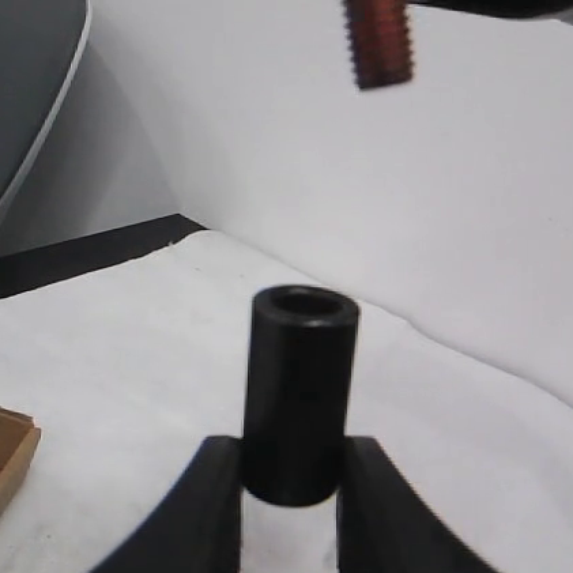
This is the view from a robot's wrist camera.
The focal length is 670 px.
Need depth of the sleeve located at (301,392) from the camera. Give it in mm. Depth: 107 mm.
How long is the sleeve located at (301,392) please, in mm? My estimate is 38 mm.
